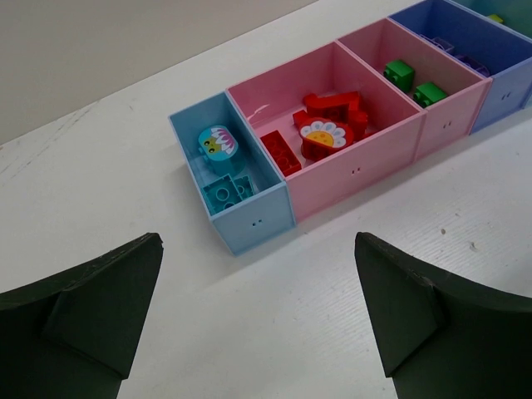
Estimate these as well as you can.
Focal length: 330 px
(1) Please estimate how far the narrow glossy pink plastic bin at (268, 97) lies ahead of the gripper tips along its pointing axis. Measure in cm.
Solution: 28.3
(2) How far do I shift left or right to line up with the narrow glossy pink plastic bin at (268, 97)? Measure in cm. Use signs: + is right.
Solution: 0.7
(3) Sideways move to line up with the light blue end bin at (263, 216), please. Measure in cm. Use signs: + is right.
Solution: 0.1
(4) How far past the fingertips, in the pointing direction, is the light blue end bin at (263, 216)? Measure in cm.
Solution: 10.2
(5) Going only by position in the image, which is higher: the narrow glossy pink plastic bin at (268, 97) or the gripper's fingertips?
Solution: the narrow glossy pink plastic bin at (268, 97)
